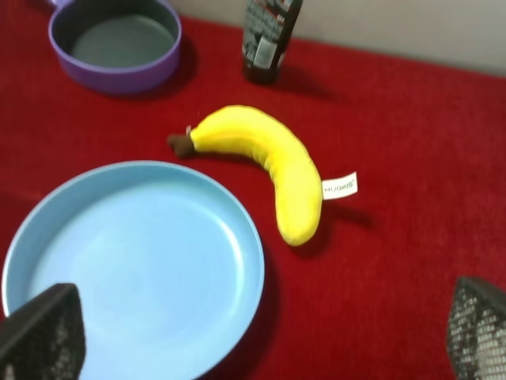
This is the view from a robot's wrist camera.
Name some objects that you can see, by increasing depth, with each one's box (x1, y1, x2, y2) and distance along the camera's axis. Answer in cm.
light blue plate: [2, 162, 264, 380], 43.4 cm
yellow plush banana: [168, 105, 323, 246], 47.6 cm
dark bottle: [242, 0, 303, 85], 51.0 cm
purple pan: [48, 0, 182, 95], 57.4 cm

